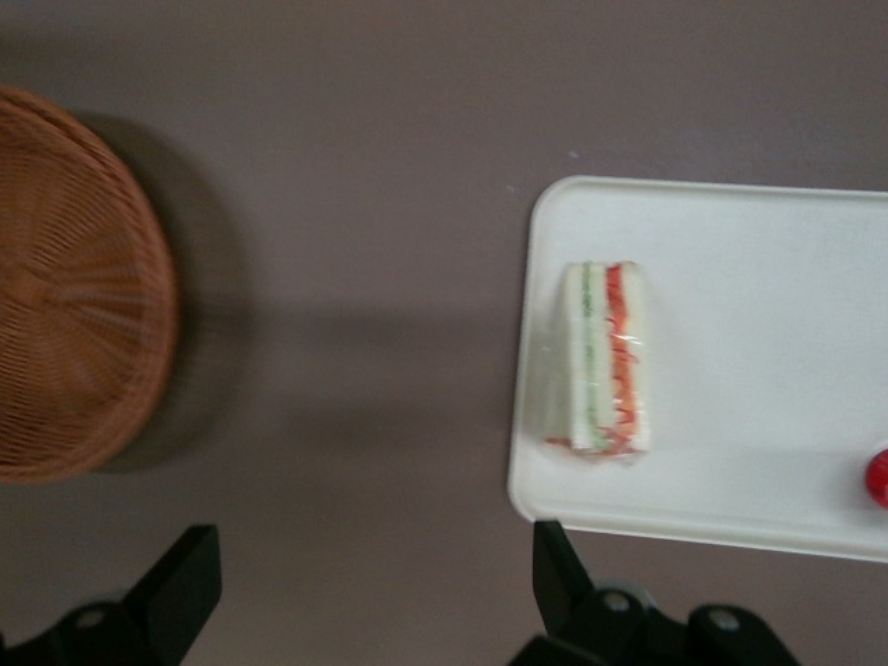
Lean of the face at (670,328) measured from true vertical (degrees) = 90 degrees
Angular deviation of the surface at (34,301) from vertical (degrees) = 89 degrees
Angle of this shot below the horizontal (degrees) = 79 degrees
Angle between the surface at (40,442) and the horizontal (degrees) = 47 degrees
